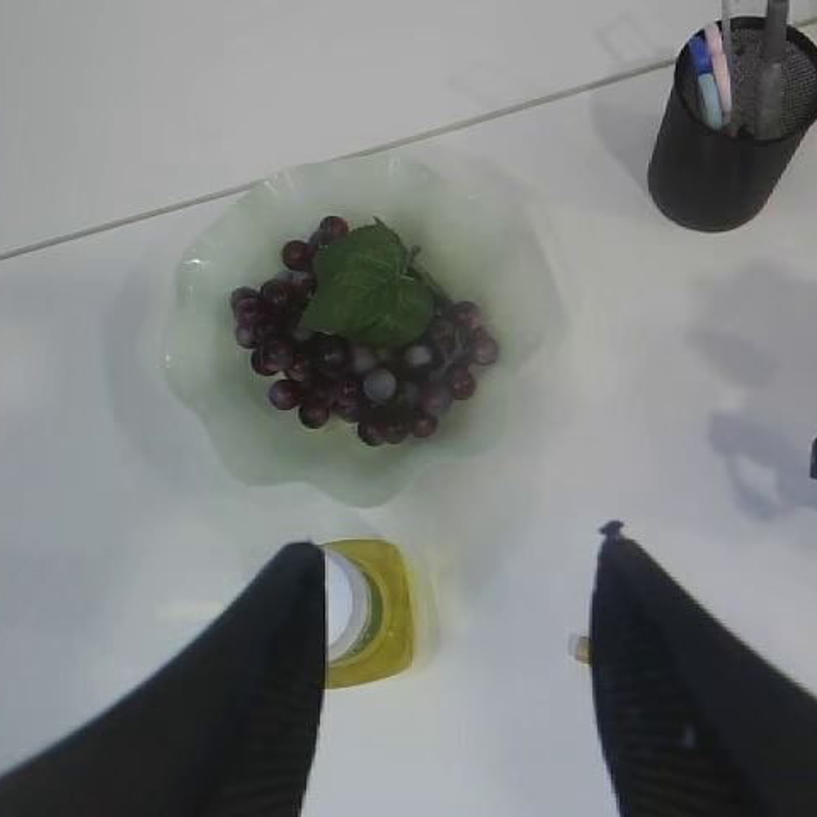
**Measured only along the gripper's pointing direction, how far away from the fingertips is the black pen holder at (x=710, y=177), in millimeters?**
406

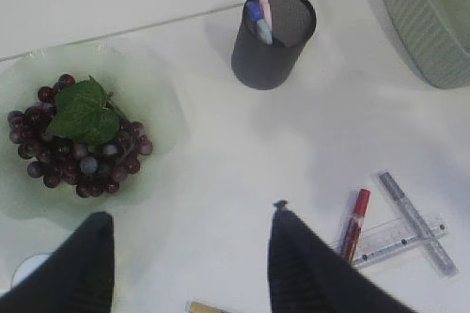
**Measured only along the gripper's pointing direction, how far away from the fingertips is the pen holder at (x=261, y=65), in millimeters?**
423

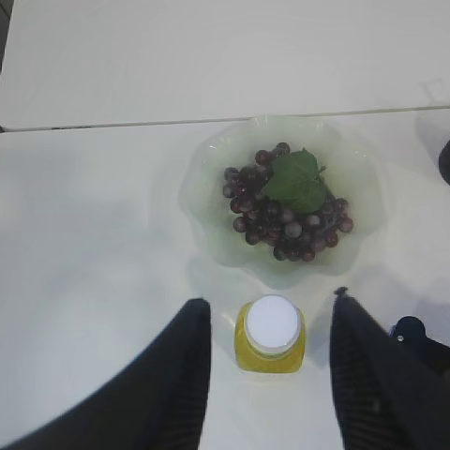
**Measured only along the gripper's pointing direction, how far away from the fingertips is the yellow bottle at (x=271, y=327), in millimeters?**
173

